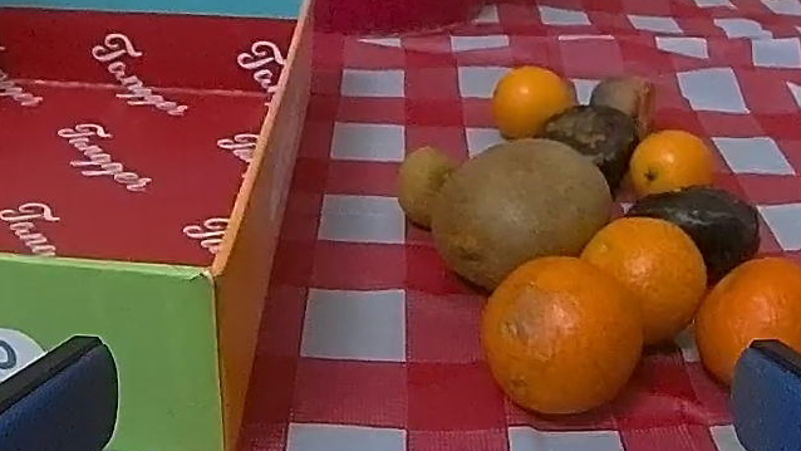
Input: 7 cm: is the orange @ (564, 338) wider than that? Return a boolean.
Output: false
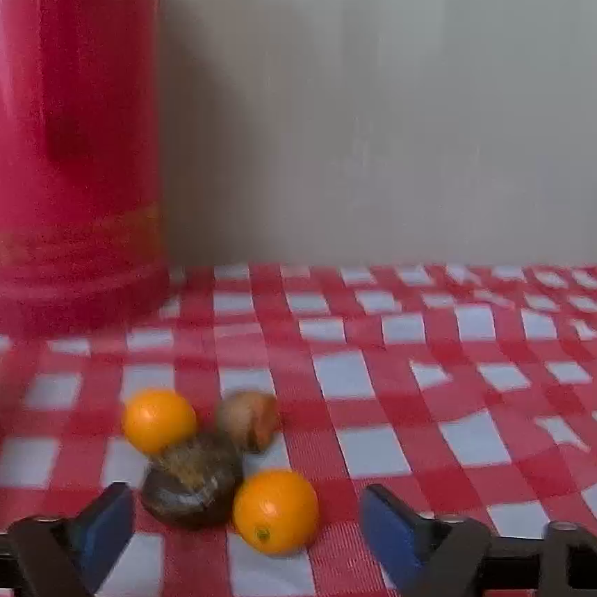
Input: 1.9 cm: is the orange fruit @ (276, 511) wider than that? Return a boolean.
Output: true
